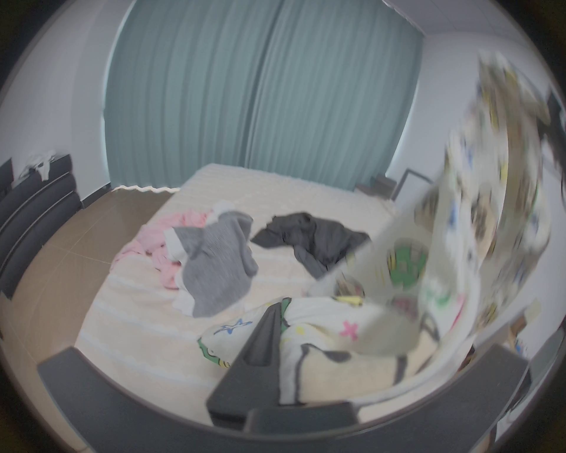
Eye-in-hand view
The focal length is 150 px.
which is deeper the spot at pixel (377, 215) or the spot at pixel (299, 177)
The spot at pixel (299, 177)
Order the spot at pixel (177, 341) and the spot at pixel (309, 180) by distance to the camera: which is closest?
The spot at pixel (177, 341)
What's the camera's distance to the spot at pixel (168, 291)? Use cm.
26.3 cm
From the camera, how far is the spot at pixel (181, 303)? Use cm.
24.5 cm
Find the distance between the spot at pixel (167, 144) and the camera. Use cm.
115.7 cm
